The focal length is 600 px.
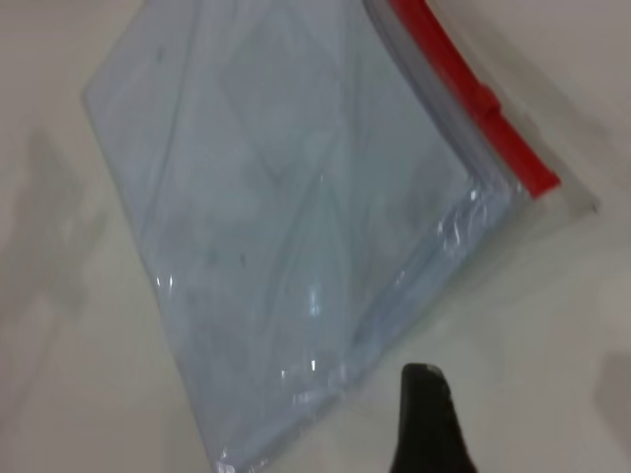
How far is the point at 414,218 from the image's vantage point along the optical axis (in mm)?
270

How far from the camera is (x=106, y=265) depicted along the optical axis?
1.385 feet

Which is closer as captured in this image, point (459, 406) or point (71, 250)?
point (459, 406)

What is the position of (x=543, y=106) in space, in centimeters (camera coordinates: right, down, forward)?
(9.5, -5.5, 24.6)

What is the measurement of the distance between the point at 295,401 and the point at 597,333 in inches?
5.81

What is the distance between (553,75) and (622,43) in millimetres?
27

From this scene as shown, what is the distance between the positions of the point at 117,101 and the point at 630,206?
346mm

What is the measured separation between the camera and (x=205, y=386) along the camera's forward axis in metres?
0.347

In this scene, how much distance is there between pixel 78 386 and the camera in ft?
1.392

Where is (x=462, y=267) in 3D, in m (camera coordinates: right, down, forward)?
(0.065, 0.011, 0.258)

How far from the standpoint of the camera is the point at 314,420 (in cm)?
29.6

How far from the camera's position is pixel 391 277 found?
0.905ft

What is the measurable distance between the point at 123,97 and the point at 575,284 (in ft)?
1.091

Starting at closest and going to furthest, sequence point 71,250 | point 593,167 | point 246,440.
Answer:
point 593,167
point 246,440
point 71,250

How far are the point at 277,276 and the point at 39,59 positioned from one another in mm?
343

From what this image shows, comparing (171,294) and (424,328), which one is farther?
(171,294)

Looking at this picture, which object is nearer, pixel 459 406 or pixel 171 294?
pixel 459 406

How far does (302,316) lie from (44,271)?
26.1 cm

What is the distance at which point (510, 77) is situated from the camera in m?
0.257

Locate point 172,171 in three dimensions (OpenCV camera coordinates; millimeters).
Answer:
(-89, -45, 387)

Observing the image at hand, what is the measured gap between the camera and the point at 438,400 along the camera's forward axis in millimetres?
106

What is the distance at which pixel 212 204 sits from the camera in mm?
359

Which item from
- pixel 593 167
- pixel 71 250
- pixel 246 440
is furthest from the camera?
pixel 71 250
